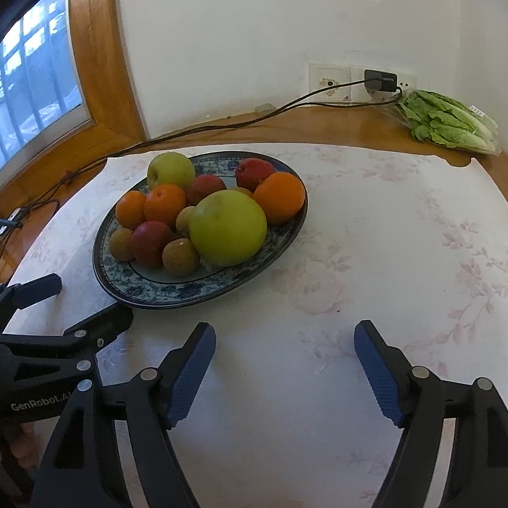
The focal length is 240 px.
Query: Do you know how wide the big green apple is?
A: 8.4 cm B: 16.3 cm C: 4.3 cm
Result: C: 4.3 cm
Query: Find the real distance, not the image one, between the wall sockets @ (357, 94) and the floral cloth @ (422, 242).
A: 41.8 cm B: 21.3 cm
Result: A: 41.8 cm
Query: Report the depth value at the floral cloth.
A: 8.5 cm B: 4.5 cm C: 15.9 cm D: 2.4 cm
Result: C: 15.9 cm
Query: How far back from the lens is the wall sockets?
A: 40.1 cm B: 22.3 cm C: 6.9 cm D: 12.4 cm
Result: A: 40.1 cm
